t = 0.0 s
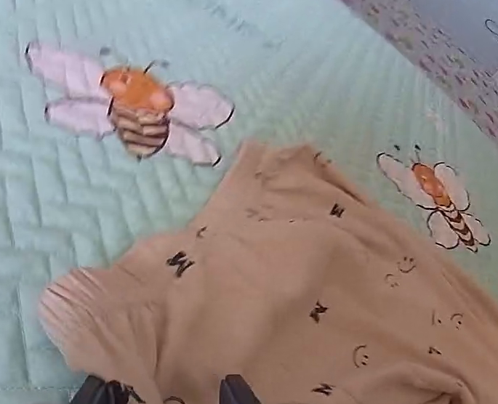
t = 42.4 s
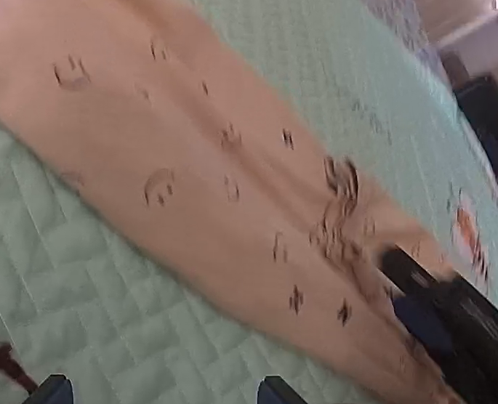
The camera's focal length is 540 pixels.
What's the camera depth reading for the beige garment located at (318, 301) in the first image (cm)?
Roughly 29.3 cm.

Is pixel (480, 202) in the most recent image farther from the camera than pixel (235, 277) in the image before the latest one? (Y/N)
Y.

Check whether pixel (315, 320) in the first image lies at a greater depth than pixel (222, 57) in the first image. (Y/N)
N.

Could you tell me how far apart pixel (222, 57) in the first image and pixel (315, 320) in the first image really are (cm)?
Roughly 25.5 cm.

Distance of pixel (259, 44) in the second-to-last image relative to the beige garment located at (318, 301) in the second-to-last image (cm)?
Roughly 30.7 cm.

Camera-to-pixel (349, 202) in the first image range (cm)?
Roughly 38.0 cm.

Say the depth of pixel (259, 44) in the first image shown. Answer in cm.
Roughly 51.6 cm.

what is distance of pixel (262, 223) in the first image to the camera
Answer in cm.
Roughly 29.3 cm.

